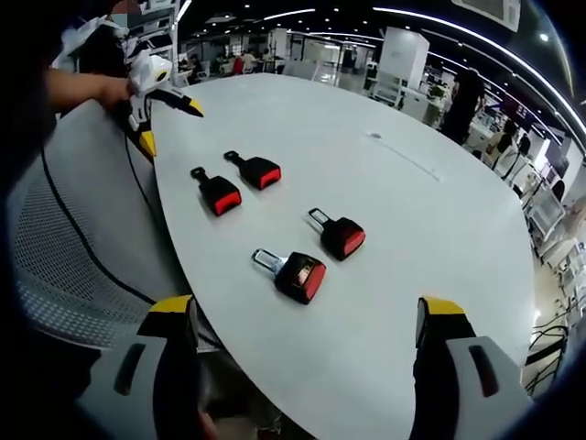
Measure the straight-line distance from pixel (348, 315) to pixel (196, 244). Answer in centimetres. 23.0 centimetres
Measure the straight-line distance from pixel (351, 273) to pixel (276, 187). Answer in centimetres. 20.6 centimetres
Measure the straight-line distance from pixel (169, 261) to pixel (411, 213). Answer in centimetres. 44.8 centimetres
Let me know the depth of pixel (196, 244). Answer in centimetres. 25.6 centimetres
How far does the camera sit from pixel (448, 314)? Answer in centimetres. 6.9 centimetres
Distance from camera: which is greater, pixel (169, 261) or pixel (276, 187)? pixel (276, 187)
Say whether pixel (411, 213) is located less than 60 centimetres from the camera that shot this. yes
